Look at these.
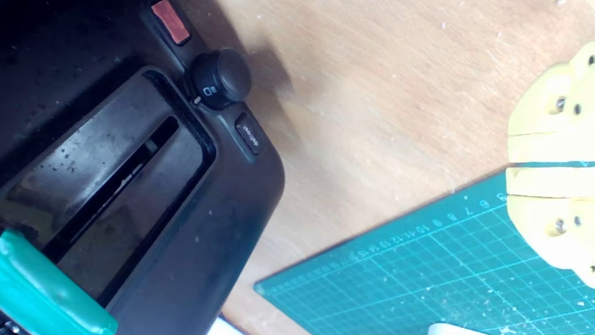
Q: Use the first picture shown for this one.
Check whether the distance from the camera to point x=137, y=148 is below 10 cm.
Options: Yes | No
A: No
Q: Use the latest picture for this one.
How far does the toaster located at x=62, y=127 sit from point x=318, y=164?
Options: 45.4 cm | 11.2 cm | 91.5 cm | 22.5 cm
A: 22.5 cm
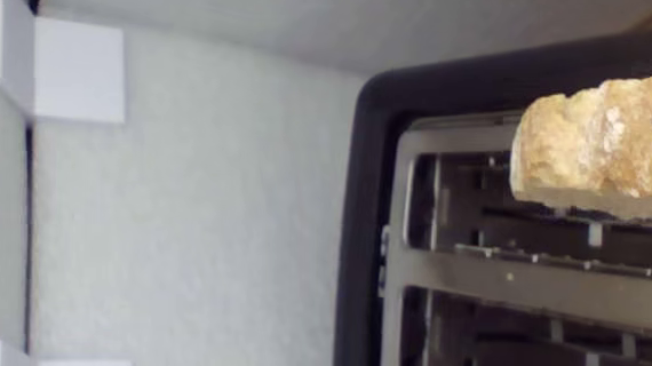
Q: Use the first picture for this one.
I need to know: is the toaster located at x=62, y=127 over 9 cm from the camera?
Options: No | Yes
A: Yes
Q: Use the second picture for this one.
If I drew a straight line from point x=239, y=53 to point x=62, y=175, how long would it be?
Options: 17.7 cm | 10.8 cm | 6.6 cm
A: 17.7 cm
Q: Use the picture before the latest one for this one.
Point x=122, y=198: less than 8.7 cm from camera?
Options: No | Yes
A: No
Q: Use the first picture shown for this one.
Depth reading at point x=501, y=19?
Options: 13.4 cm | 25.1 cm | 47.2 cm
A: 25.1 cm
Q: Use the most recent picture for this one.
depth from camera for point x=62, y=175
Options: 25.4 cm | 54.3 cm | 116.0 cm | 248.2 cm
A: 54.3 cm
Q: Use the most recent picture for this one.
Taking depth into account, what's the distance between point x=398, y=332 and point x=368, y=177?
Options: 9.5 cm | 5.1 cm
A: 9.5 cm
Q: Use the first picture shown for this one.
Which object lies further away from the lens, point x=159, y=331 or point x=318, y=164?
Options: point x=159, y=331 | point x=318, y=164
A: point x=318, y=164
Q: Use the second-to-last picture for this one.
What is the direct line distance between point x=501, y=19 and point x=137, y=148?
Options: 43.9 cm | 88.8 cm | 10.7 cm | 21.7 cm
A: 21.7 cm
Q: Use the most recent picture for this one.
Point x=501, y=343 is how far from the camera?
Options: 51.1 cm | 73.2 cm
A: 51.1 cm
